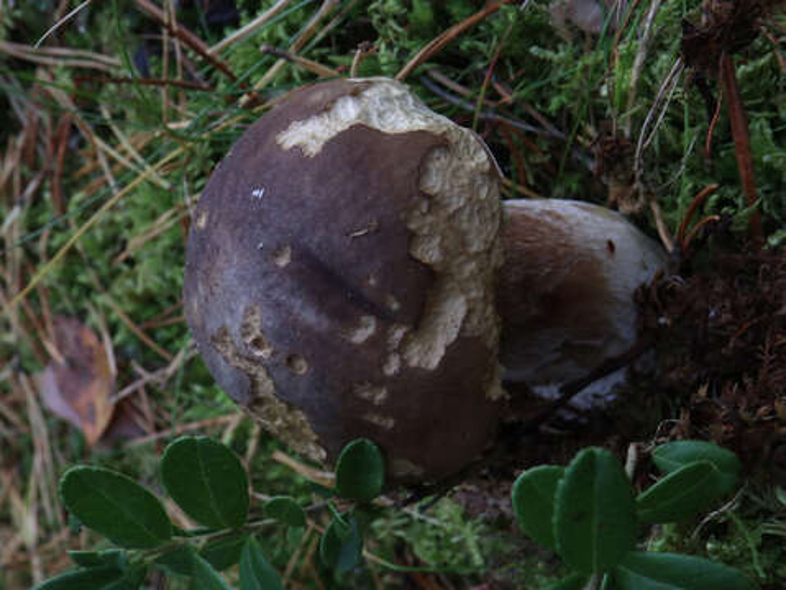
Query: closer to camera: the twig at (x=740, y=143) or the point at (x=248, y=79)?
Result: twig at (x=740, y=143)
Query: How much distance lies between the mushroom at (x=365, y=279) and the point at (x=776, y=317), point to point, in inches? Just the number.
Result: 3.1
Query: What's the distance to the mushroom at (x=365, y=279) from the camera position, in inches? Just the number.
Result: 6.6
